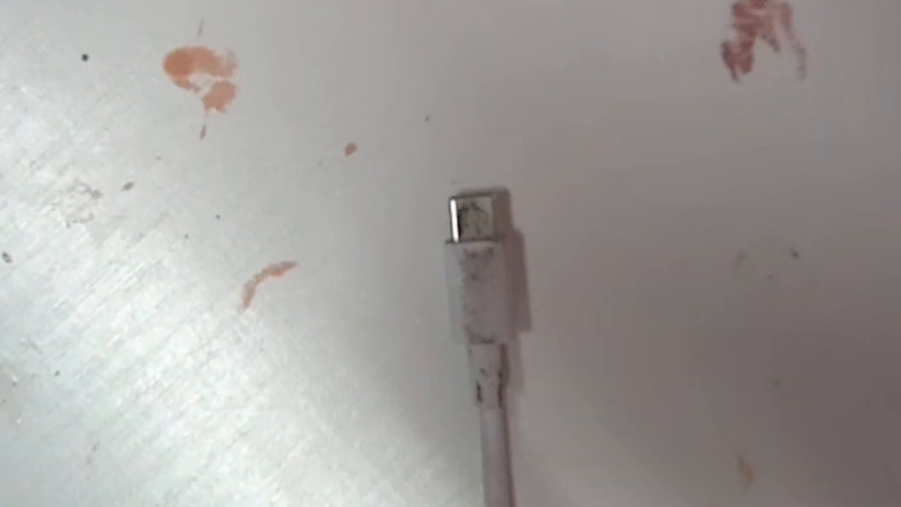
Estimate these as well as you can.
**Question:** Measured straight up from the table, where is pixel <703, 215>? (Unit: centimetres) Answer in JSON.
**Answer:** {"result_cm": 0.0}

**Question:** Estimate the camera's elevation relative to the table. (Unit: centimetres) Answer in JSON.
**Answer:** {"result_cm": 15.3}

